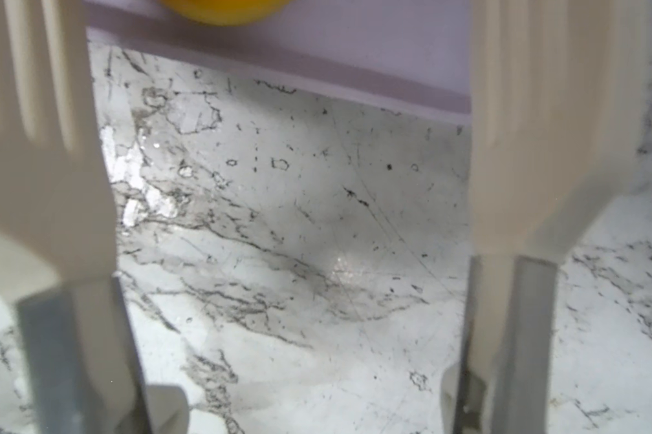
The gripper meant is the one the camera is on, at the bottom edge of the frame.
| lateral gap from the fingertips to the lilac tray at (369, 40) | 0.6 inches right |
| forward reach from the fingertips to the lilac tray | 2.3 inches |
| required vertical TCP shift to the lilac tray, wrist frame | 2.5 inches up |
